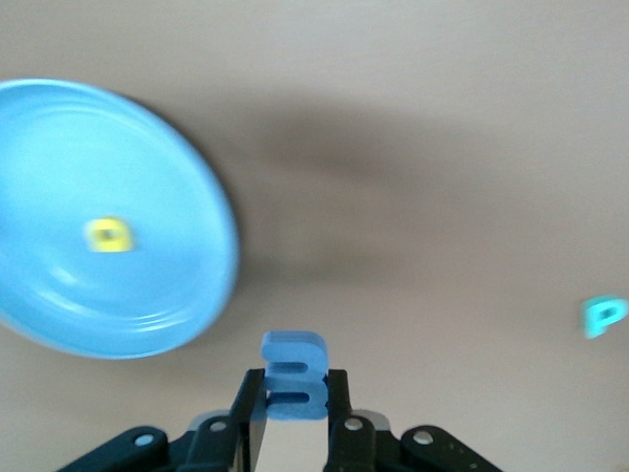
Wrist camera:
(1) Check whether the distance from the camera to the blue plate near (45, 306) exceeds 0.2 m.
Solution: yes
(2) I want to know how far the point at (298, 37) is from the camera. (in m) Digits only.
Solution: 0.234
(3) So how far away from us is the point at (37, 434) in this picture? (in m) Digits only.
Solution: 0.383
